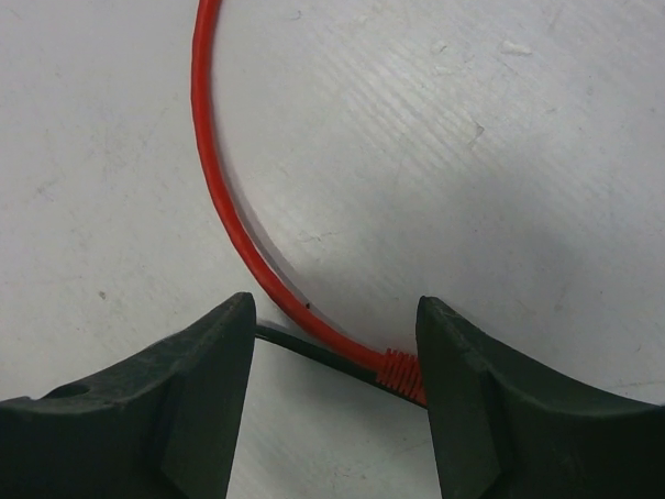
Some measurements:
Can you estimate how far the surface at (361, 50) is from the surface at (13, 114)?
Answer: I get 137 mm.
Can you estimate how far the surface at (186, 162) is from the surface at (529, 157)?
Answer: I get 112 mm.
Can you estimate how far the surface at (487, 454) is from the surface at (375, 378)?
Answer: I get 79 mm.
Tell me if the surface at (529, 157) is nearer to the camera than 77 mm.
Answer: no
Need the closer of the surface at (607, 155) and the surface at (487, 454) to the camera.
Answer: The surface at (487, 454) is nearer the lens.
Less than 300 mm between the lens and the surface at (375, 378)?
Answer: yes
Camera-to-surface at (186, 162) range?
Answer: Close to 167 mm.
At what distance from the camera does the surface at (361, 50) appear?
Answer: I'd estimate 147 mm.
